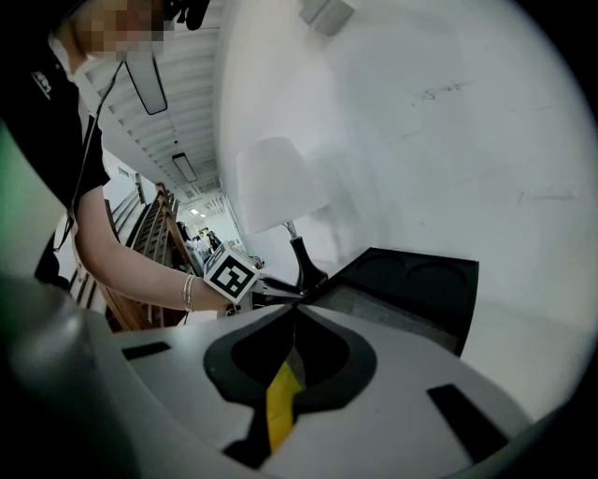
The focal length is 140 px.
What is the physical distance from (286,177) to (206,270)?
0.714 feet

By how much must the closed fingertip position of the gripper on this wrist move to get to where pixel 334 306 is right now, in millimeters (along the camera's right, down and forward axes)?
(63, 55, 89)

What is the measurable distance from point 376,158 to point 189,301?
417 millimetres

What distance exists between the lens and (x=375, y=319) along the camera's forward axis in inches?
5.76

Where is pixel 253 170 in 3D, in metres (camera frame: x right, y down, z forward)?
(-0.083, -0.124, 0.248)

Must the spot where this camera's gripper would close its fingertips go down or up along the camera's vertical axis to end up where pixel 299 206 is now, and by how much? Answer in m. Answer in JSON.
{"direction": "up", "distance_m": 0.105}

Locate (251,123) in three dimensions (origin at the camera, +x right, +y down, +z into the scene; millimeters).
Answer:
(-229, -569, 578)

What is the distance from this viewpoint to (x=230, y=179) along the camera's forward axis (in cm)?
175.1

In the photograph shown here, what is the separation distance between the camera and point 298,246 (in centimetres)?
36.2

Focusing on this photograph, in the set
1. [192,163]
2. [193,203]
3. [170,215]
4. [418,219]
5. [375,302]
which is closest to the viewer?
[375,302]

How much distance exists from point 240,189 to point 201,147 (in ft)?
10.05

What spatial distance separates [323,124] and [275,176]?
18.5 centimetres

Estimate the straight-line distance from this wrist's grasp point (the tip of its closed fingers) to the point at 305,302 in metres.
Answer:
0.12

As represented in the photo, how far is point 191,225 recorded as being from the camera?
4.08 meters

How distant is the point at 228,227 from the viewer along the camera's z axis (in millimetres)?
4473

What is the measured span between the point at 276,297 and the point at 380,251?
0.744ft

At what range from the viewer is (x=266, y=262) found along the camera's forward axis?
168.3cm

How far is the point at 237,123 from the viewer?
0.75 metres

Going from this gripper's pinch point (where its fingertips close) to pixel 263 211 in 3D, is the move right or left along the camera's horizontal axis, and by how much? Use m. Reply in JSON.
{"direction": "left", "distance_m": 0.053}

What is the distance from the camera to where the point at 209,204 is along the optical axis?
13.696 ft

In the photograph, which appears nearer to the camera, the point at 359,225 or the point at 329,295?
the point at 329,295

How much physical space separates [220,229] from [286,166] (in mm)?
4910

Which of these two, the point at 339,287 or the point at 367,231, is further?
the point at 367,231

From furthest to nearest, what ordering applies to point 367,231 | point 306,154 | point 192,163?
point 192,163 → point 306,154 → point 367,231

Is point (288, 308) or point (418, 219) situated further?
point (418, 219)

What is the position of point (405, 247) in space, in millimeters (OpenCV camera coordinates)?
(212, 23, 233)

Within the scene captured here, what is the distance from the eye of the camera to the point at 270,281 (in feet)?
0.98
